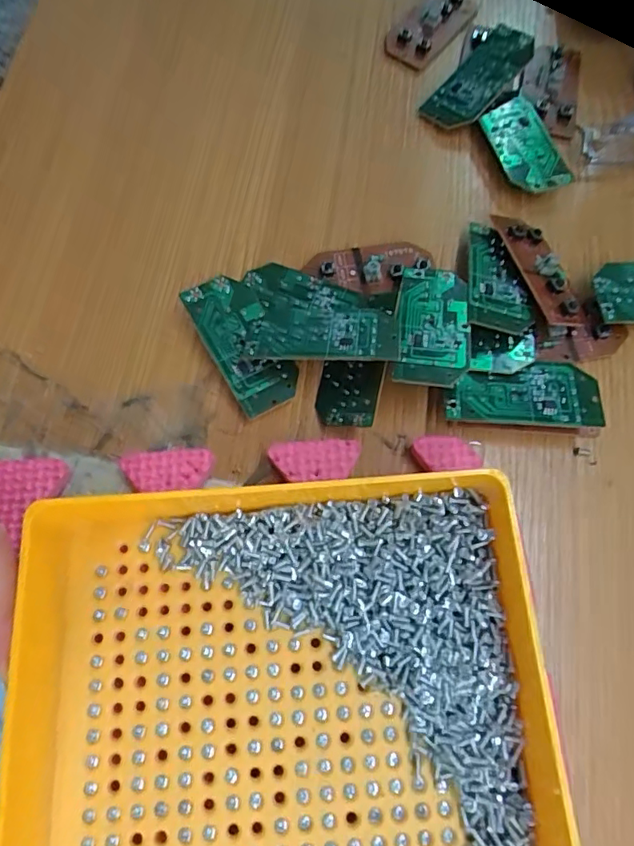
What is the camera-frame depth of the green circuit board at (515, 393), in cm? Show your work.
Edges: (442, 398), (601, 398)
Physical span across the line of sight ~ 6.2 cm
Span in pixels = 601 - 442 = 159 px
Focal length ~ 540 px
Distance = focal length * physical span / span in pixels = 540 * 6.2 / 159 = 21.1 cm
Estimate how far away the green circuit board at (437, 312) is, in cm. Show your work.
Edges: (432, 268), (432, 366)
Physical span across the line of sight ~ 4.0 cm
Span in pixels = 366 - 268 = 98 px
Distance = focal length * physical span / span in pixels = 540 * 4.0 / 98 = 22.0 cm
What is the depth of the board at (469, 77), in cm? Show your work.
Edges: (523, 32), (437, 127)
Physical span across the line of sight ~ 6.5 cm
Span in pixels = sqrt((523 - 437)**2 + (127 - 32)**2) = 128 px
Distance = focal length * physical span / span in pixels = 540 * 6.5 / 128 = 27.4 cm
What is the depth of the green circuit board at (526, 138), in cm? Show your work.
Edges: (499, 105), (548, 192)
Physical span across the line of sight ~ 4.9 cm
Span in pixels = sqrt((548 - 499)**2 + (192 - 105)**2) = 100 px
Distance = focal length * physical span / span in pixels = 540 * 4.9 / 100 = 26.5 cm
